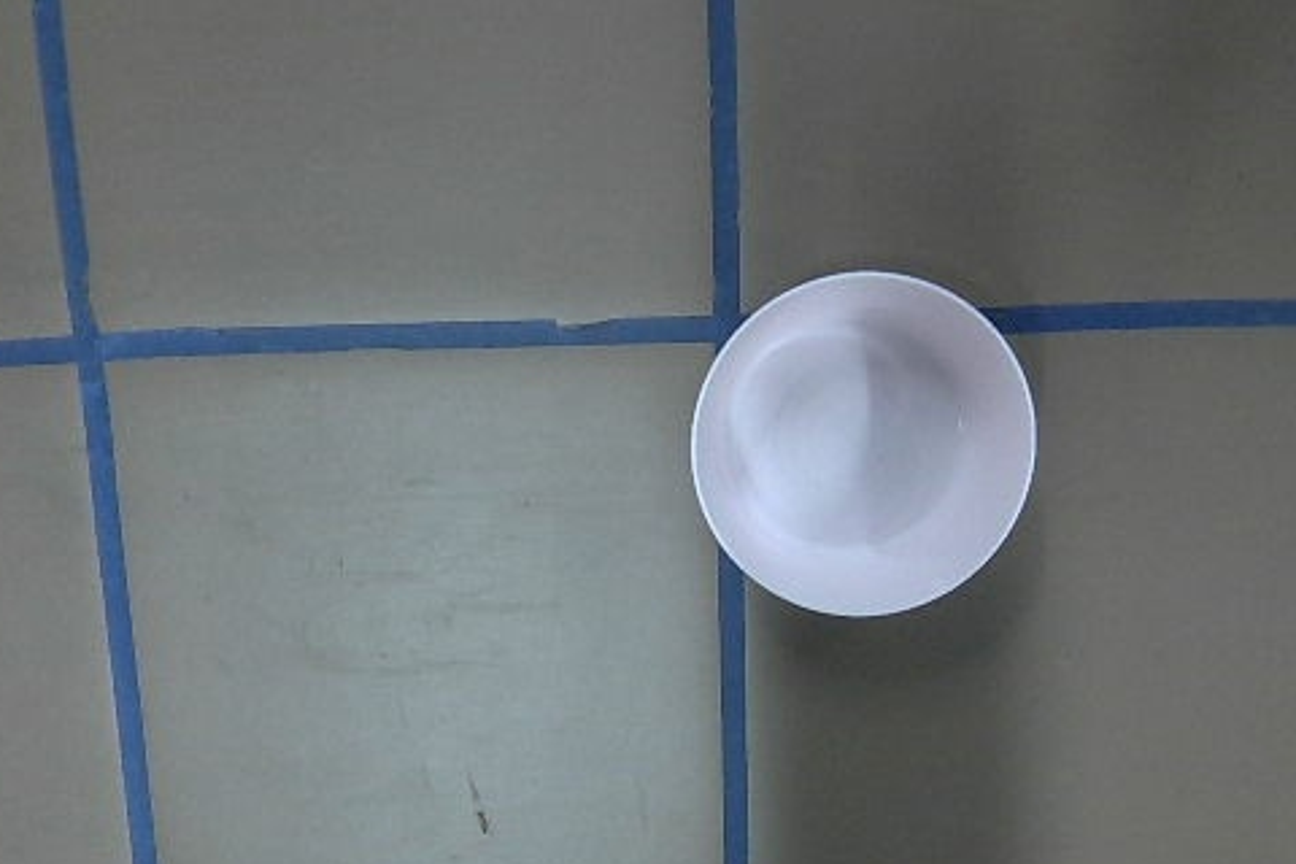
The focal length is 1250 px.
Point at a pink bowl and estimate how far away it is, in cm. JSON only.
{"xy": [865, 444], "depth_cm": 47.2}
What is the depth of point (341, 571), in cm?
48.6
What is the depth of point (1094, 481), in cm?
47.9
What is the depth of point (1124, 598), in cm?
48.8
